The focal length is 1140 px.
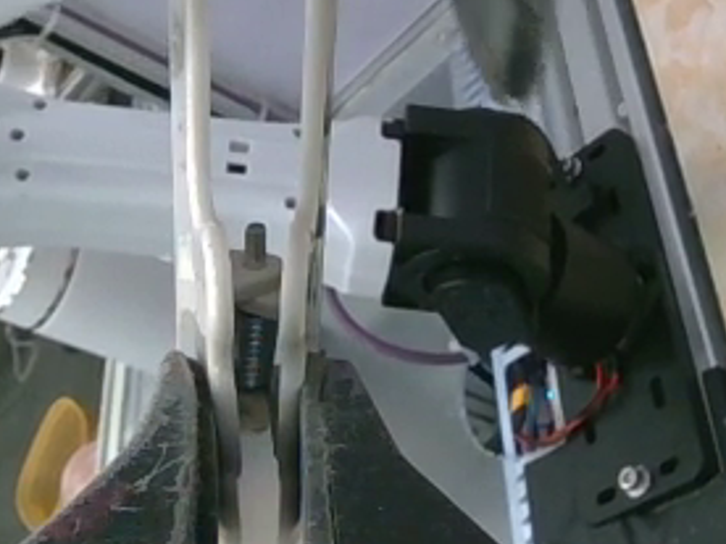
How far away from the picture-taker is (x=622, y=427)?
0.526m

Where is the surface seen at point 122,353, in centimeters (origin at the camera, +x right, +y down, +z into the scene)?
(-14.9, 5.0, 69.9)

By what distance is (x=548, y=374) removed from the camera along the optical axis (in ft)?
1.911

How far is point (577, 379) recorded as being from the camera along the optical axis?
1.812ft

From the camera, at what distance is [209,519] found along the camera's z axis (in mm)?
94

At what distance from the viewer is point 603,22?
2.151 ft

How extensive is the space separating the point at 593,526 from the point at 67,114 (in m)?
0.294

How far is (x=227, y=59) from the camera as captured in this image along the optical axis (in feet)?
2.716

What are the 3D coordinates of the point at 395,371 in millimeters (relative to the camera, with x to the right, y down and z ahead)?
(19, 59, 688)

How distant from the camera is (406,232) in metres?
0.456

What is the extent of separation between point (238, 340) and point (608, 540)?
0.411 meters

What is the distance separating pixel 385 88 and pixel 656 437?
383mm

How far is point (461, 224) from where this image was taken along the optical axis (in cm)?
45.8

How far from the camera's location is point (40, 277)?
652 mm

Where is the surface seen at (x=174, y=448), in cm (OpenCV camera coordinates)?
(-1.8, 1.6, 10.6)

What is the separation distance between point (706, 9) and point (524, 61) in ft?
1.664
